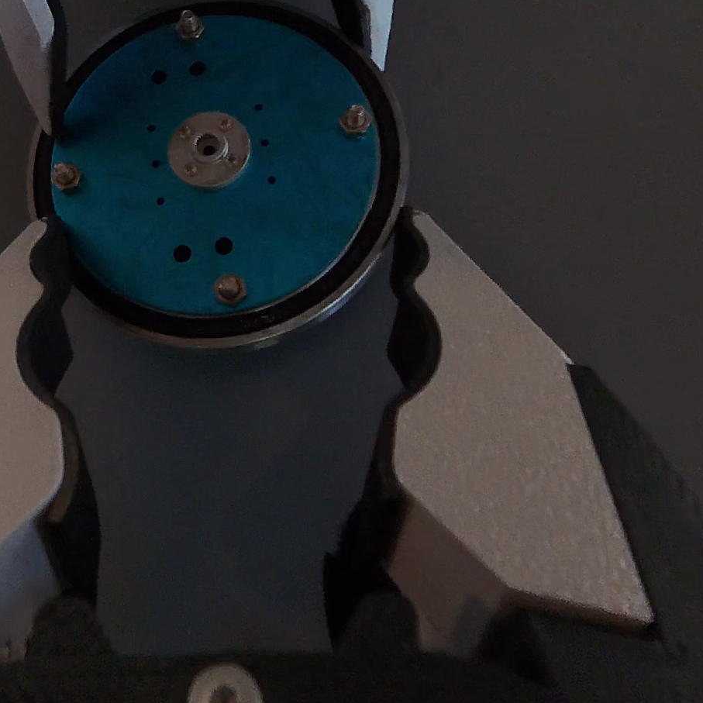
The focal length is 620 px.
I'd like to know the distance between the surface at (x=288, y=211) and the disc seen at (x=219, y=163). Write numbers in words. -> two centimetres
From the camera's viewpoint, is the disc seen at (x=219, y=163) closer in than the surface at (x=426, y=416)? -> no
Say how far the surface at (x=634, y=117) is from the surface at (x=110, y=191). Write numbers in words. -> fourteen centimetres
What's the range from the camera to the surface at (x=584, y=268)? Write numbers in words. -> seventeen centimetres
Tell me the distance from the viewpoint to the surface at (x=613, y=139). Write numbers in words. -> eighteen centimetres
